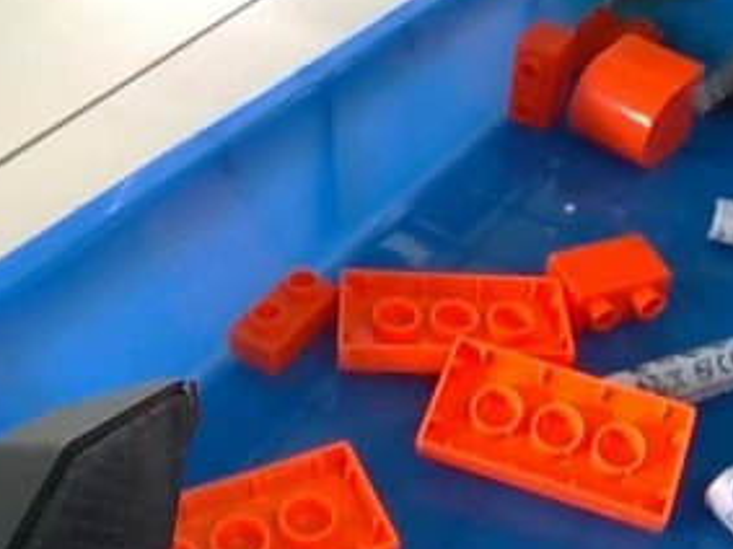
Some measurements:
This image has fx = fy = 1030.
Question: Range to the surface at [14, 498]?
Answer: The surface at [14, 498] sits about 7.2 cm away.

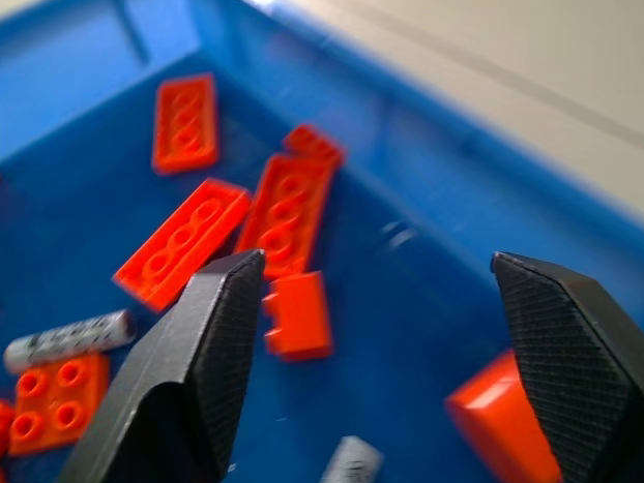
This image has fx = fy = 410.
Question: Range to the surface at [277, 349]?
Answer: The surface at [277, 349] sits about 14.3 cm away.

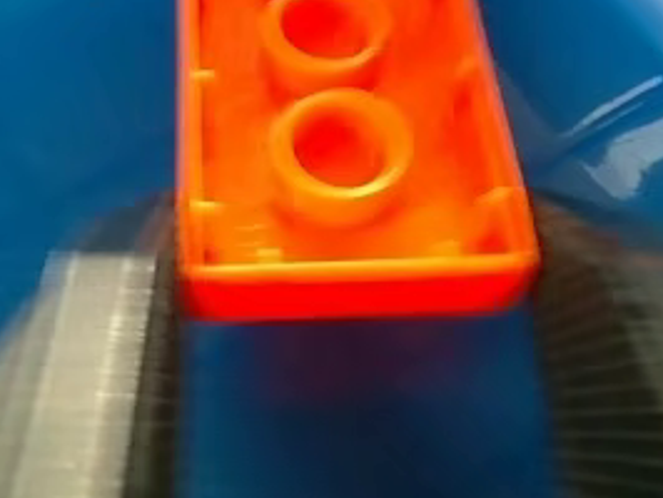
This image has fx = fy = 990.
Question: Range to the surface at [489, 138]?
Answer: The surface at [489, 138] sits about 9.7 cm away.

